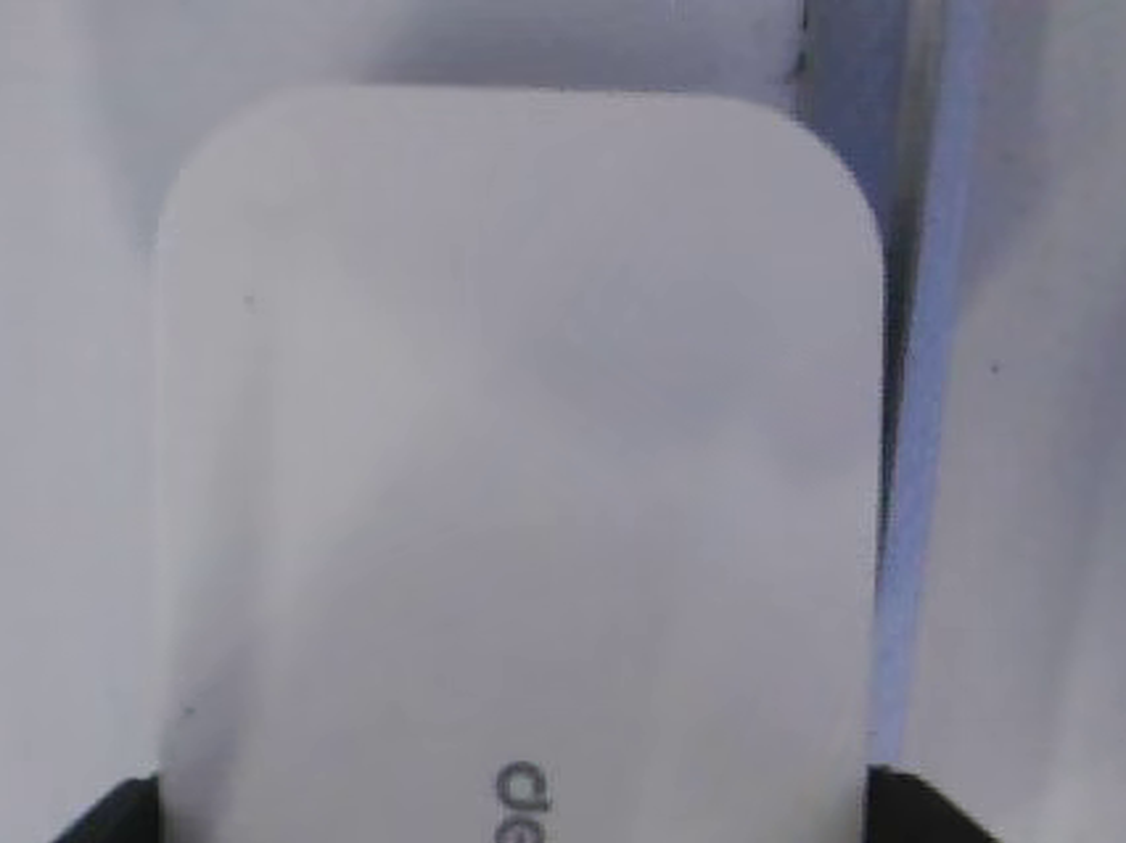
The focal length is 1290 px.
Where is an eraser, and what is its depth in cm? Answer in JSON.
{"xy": [519, 661], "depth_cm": 10.7}
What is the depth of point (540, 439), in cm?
10.4
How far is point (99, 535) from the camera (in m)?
0.155
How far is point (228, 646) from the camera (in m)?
0.106
